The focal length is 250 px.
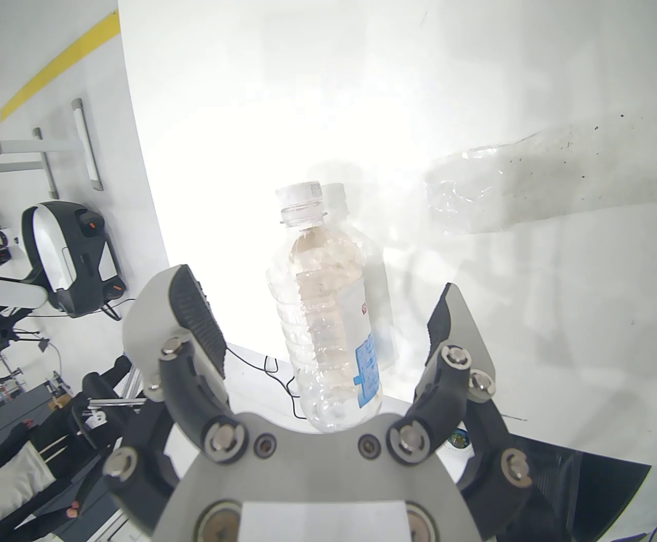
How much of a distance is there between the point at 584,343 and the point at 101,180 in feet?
6.199

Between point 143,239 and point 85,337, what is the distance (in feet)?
4.972

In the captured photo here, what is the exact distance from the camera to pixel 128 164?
1165 millimetres

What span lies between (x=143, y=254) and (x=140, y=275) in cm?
17.3

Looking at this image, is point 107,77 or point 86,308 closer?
point 107,77

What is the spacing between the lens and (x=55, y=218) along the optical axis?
1.215 metres

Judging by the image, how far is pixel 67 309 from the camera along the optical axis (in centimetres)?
133.9

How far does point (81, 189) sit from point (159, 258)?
726 mm

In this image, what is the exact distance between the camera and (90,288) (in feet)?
4.541

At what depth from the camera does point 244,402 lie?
1.417 metres

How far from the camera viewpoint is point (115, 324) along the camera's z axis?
1772 millimetres

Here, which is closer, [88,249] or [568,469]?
[568,469]

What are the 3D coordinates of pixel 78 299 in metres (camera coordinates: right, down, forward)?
(-1.395, 0.153, 1.334)

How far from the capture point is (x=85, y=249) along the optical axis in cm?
133.3

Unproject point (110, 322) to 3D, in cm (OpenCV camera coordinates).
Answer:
(-159.5, 37.0, 179.1)

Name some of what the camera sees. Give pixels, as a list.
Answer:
- clear plastic bottle (324,318)
- white tabletop (308,101)
- crumpled clear plastic wrap (514,191)

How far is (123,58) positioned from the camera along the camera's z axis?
0.953 m
